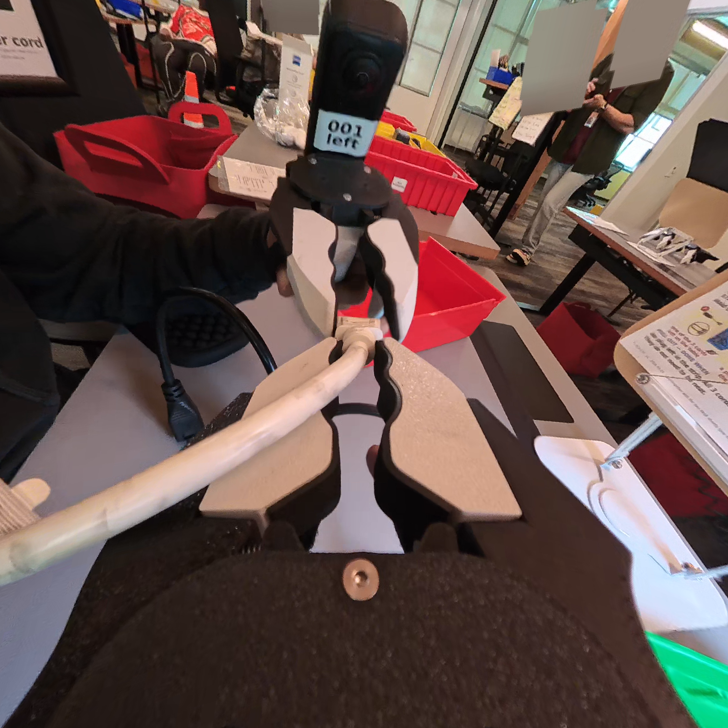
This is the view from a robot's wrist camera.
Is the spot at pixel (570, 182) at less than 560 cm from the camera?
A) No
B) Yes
B)
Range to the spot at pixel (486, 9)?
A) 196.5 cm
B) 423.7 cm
B)
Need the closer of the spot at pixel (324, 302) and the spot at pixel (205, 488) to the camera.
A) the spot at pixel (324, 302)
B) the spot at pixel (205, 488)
B)
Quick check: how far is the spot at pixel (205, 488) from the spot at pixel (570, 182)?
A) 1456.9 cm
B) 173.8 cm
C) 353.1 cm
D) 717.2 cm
C)
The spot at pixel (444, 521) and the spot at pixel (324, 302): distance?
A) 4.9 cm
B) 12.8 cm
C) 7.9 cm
B)
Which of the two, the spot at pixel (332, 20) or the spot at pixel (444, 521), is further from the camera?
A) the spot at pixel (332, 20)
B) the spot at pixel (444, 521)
A)
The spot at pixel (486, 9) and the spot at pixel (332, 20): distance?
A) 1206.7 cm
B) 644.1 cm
B)
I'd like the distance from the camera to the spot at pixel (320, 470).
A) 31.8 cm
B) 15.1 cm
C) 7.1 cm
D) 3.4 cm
C)
